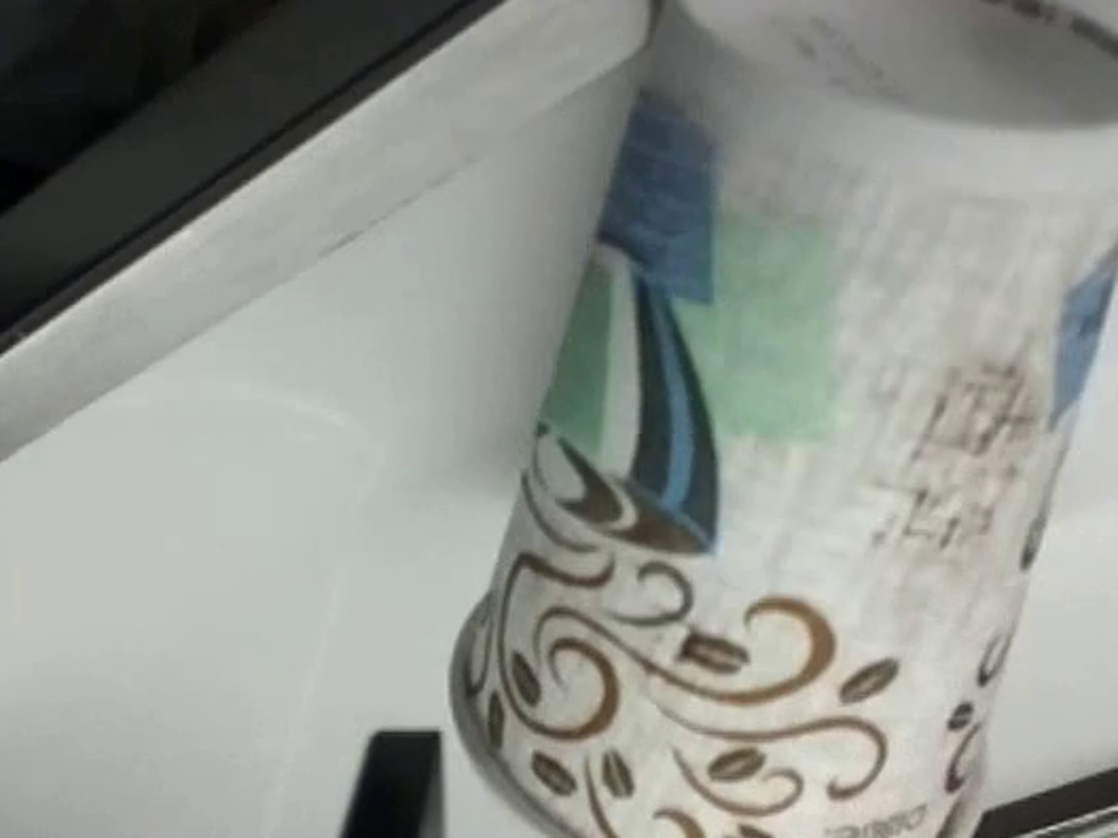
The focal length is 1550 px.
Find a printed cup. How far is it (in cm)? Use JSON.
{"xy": [831, 390], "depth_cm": 17.4}
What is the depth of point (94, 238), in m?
0.272
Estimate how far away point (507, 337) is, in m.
0.262
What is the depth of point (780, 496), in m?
0.180
